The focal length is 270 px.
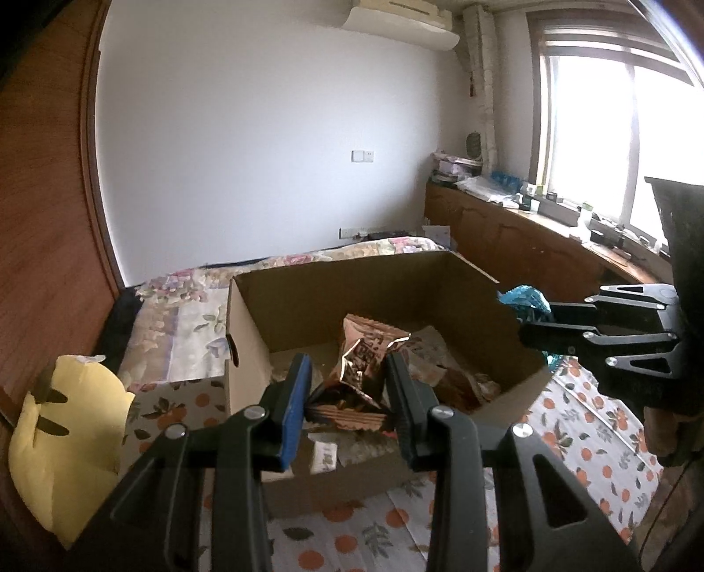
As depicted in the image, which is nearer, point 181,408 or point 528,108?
point 181,408

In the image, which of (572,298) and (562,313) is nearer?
(562,313)

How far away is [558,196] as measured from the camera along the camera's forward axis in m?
1.352

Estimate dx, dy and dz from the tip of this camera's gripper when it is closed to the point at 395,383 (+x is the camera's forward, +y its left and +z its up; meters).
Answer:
(-0.034, -0.018, 0.001)

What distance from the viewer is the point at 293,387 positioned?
0.304 feet

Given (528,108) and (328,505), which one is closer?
(328,505)

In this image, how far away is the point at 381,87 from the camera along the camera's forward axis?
1.560 metres

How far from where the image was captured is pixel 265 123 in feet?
4.842

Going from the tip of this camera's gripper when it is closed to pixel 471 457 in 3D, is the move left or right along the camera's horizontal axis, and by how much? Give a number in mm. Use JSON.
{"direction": "right", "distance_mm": 32}

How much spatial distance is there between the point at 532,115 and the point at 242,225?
2.253m

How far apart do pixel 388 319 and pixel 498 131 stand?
2.085 m

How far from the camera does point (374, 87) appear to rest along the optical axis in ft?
5.080

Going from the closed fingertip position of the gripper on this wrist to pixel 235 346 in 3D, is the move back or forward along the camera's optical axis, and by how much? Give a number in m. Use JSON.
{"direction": "forward", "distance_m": 0.082}

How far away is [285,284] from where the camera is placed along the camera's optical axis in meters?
0.320

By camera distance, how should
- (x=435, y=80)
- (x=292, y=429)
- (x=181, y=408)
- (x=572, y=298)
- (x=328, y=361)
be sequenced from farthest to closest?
(x=435, y=80)
(x=572, y=298)
(x=328, y=361)
(x=181, y=408)
(x=292, y=429)

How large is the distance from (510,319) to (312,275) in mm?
247

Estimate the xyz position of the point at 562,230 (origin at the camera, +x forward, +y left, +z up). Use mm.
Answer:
(1147, -1202, 347)

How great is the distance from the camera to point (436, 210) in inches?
80.76

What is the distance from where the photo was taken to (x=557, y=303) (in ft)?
0.490

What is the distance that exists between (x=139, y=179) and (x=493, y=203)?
7.769 feet

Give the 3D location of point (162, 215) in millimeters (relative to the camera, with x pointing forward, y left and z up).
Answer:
(1509, 1310, 536)

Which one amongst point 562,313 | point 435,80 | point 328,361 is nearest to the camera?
point 562,313

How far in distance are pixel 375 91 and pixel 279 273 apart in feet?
6.329

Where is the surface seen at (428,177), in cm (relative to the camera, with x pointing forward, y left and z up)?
(206.5, -66.3, 96.0)

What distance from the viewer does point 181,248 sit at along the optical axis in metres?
1.680

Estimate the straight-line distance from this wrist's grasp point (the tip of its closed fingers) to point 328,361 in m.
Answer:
0.229

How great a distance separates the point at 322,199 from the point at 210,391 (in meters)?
1.786
